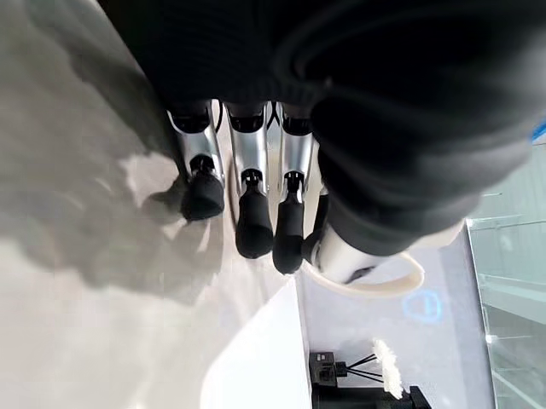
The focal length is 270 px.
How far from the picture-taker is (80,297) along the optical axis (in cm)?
7.4

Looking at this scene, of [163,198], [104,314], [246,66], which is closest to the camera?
[246,66]

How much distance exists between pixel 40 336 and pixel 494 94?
0.102 metres

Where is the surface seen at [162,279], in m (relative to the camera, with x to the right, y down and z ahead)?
(-0.045, 0.023, 0.105)

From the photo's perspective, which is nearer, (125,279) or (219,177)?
(125,279)

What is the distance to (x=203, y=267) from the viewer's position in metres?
0.136

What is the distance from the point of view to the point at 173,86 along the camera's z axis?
0.070 metres

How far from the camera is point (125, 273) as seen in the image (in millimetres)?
89

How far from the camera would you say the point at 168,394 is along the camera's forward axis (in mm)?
108

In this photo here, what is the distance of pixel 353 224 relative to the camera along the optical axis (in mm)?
72

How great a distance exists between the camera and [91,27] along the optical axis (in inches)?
3.22

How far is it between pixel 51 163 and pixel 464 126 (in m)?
0.092

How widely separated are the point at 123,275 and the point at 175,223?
0.105 feet

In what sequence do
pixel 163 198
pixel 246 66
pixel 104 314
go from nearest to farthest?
pixel 246 66, pixel 104 314, pixel 163 198

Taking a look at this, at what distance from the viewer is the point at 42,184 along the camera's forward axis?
0.066 metres

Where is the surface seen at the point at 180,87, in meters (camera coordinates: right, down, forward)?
(-0.026, -0.035, 0.070)

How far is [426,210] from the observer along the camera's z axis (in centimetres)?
5.9

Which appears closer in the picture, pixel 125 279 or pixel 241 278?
pixel 125 279

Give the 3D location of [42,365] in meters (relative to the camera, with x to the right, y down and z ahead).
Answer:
(-0.056, 0.034, 0.063)

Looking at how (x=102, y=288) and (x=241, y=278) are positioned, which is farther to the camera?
(x=241, y=278)

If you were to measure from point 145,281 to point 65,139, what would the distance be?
0.169 feet

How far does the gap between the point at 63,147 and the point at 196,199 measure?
0.165 ft
